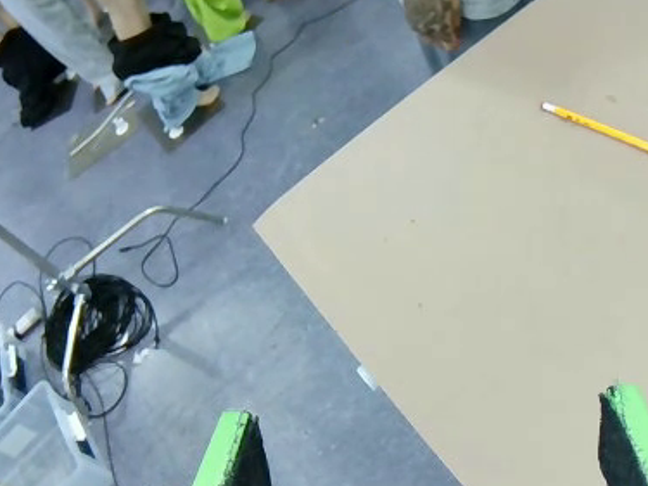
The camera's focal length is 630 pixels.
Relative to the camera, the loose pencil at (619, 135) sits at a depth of 0.566 m.
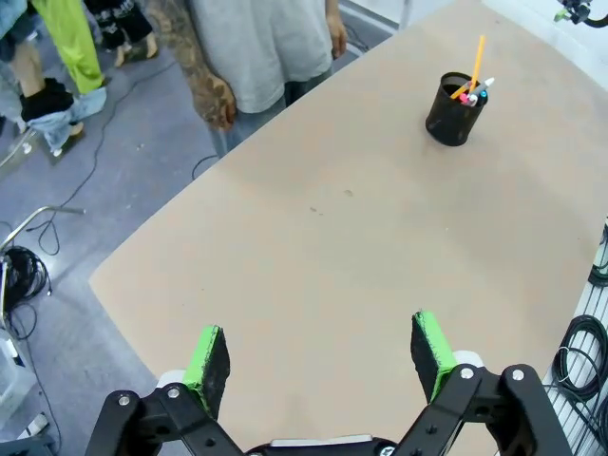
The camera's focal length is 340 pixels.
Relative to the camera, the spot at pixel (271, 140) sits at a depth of 0.541 m.
